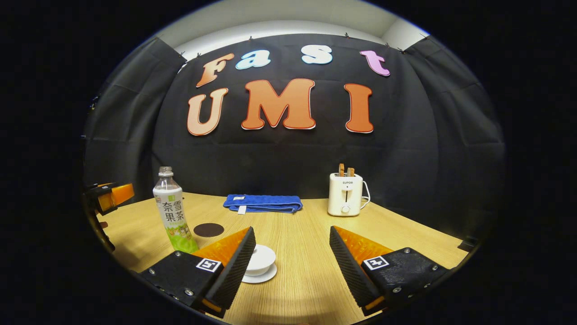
nearer to lens (the spot at (x=289, y=215) / the spot at (x=253, y=67)): The spot at (x=289, y=215).
lens-to-spot at (x=265, y=174) distance: 0.735 m.
the spot at (x=251, y=131) observed depth: 0.714 m.
the spot at (x=209, y=260) depth estimate: 0.065 m.
distance from camera to the spot at (x=292, y=137): 0.704 m.
distance from camera to the spot at (x=256, y=215): 0.507 m.
straight-line distance the spot at (x=256, y=215) to the spot at (x=253, y=67): 0.938 m.
